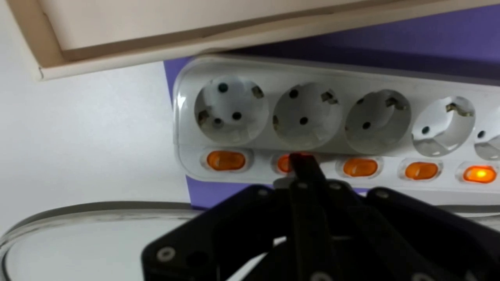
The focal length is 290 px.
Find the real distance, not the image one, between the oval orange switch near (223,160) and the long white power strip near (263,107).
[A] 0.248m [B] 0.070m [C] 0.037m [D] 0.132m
[C] 0.037m
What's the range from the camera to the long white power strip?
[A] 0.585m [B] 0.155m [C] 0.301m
[B] 0.155m
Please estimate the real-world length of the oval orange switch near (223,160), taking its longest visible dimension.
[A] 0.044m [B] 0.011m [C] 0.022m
[C] 0.022m
